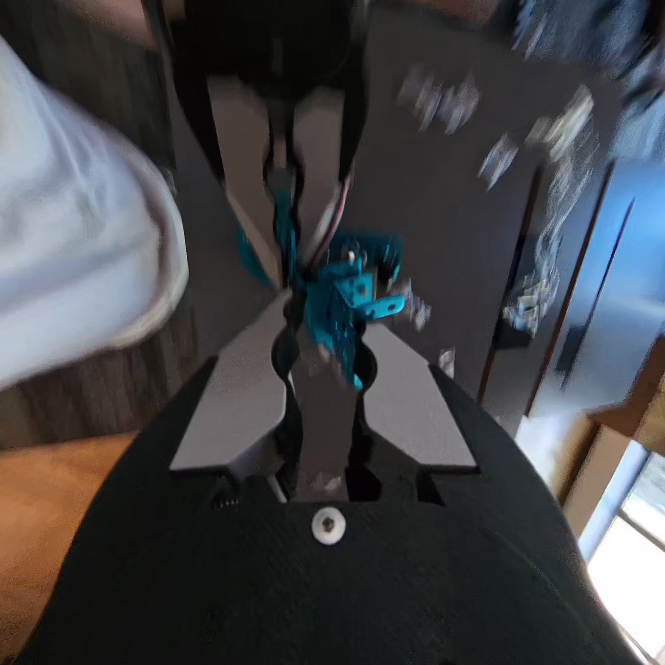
How far into the scene is the teal assembly at (338, 306), counting from the camera (mm)? A rough figure will do. Tell me briefly. That's 134 mm.
Estimate the real-world distance between pixel (567, 284) and the table at (450, 233). Use mm. A rough figure will do. Tell me briefly. 337 mm or so.
How far off is the table at (450, 233) from whoever took this picture (mm)? A rough figure will do. Tell me briefly. 492 mm.
Compute the depth of pixel (416, 362) in camera coordinates. Use mm. A rough figure will do. Tell me briefly. Around 95 mm.
